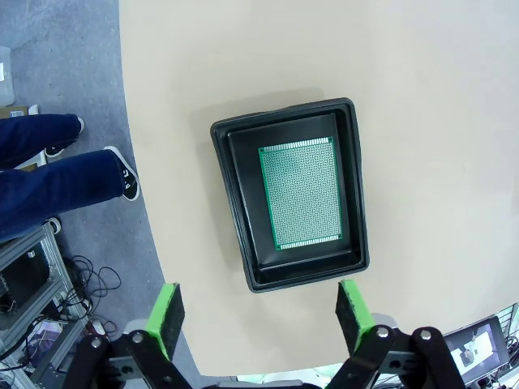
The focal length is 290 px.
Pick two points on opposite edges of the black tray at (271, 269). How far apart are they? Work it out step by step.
True span: about 13.3 cm
Edge pixels: (230, 207), (361, 183)
Span in pixels = sqrt((361 - 230)^2 + (207 - 183)^2) = 133 px
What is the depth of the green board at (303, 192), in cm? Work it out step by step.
True span: about 7.7 cm
Edge pixels: (268, 199), (337, 187)
Span in pixels = sqrt((337 - 268)^2 + (199 - 187)^2) = 70 px
Distance from the camera = focal length * true span / span in pixels = 290 * 7.7 / 70 = 31.9 cm
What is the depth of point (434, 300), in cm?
37.0
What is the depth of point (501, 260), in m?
0.357
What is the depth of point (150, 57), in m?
0.266
